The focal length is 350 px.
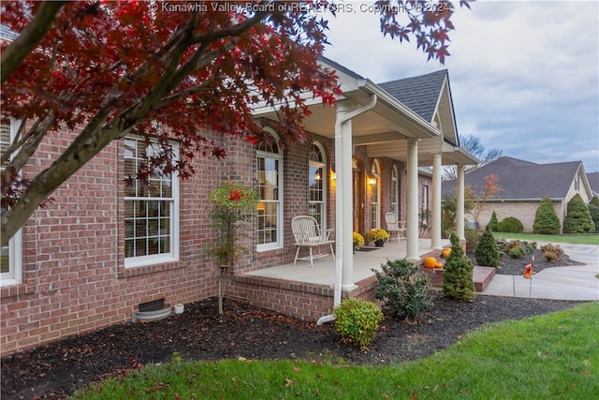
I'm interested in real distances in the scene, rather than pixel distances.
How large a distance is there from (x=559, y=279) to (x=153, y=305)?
28.0 feet

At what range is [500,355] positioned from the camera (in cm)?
381

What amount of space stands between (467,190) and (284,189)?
454 inches

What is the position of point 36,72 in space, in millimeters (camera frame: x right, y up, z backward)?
(-1520, 737, -2037)

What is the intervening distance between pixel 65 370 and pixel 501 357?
4.46m

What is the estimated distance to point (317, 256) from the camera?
7.29 metres

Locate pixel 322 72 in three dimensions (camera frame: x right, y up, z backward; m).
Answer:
(0.14, 0.79, -2.19)

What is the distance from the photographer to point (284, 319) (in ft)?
16.9

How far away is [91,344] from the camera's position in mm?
4066

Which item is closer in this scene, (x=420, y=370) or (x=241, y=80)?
(x=241, y=80)

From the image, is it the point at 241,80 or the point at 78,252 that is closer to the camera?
the point at 241,80

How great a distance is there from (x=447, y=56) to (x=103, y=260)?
14.9 ft

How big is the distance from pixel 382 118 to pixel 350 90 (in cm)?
185

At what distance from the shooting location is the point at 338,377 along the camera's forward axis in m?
3.26

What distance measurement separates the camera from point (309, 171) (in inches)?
316

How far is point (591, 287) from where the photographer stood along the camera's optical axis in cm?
725

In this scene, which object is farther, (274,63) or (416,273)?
(416,273)

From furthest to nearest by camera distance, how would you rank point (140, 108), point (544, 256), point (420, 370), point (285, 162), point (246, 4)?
1. point (544, 256)
2. point (285, 162)
3. point (420, 370)
4. point (246, 4)
5. point (140, 108)

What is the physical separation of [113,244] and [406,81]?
937cm

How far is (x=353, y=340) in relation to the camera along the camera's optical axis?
4.09 metres

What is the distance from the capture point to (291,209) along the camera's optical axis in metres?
7.38

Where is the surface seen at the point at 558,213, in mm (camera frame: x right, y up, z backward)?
(17879, -905, -24312)

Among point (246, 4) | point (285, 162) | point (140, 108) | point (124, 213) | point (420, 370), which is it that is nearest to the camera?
point (140, 108)
